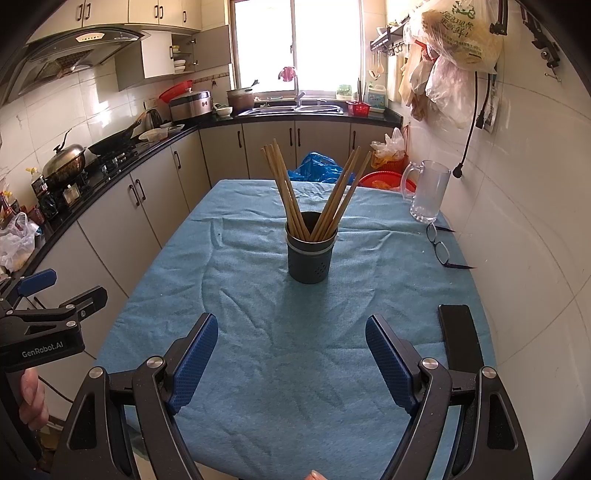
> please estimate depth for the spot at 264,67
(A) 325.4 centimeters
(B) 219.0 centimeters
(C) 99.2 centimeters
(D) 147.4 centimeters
D
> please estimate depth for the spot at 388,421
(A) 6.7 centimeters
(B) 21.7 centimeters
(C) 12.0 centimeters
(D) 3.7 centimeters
B
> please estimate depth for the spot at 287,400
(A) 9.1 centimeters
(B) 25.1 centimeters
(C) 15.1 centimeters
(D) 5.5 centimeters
B
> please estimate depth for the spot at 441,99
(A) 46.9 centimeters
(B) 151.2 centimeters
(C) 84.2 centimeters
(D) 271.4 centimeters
A
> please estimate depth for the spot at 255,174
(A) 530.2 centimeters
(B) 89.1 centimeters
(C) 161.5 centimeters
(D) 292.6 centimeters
C
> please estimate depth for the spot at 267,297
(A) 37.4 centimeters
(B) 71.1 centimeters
A
